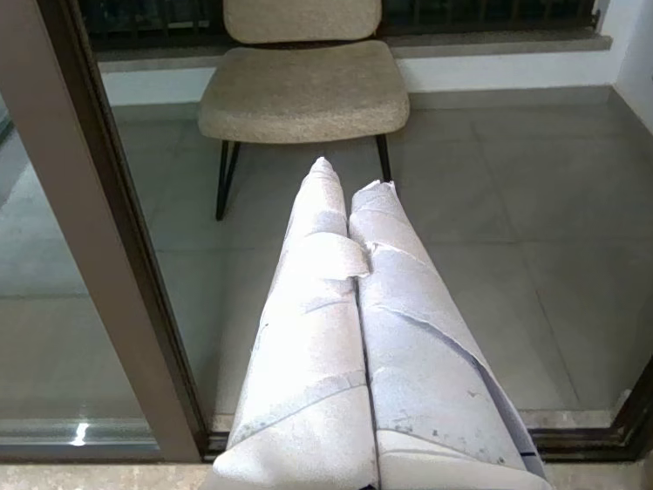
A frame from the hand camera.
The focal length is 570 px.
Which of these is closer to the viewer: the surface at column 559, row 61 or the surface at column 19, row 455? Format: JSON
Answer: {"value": "surface at column 19, row 455"}
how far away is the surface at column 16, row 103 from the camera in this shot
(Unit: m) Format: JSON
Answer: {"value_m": 0.62}
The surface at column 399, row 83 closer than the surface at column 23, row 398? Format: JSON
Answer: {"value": false}
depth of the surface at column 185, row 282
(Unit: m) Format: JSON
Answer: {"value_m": 1.70}
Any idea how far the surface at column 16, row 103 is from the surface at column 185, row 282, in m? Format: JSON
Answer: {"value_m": 1.12}
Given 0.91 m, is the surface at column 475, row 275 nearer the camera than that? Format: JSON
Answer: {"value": false}
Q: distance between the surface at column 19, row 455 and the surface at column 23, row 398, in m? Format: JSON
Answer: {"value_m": 0.19}
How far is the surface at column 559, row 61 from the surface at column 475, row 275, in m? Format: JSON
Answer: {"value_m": 1.08}
